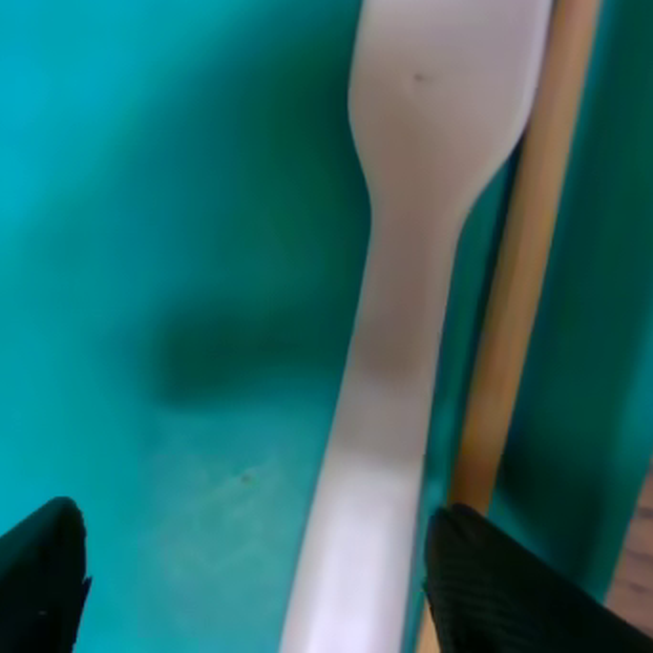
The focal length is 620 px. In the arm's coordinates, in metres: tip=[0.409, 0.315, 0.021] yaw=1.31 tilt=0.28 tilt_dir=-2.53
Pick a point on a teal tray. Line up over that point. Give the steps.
Teal tray: pixel (6, 188)
Spot straight below the gripper: (276, 473)
Error right in the image ≈ -0.051 m
Error up in the image ≈ 0.050 m
Image right, in the arm's axes = (cos(yaw), sin(yaw)) = (cos(1.31), sin(1.31)) = (0.258, 0.966)
Image up, in the arm's axes = (-sin(yaw), cos(yaw)) = (-0.966, 0.258)
Move = error right × image right + error up × image up = -0.051 × (0.258, 0.966) + 0.050 × (-0.966, 0.258) = (-0.061, -0.036) m
Target = tip + move = (0.409, 0.315) + (-0.061, -0.036) = (0.348, 0.279) m
Distance to move = √((-0.061)² + (-0.036)²) = 0.071 m
Lined up to begin with (within 0.02 m)? 0.071 ≥ 0.02, so no
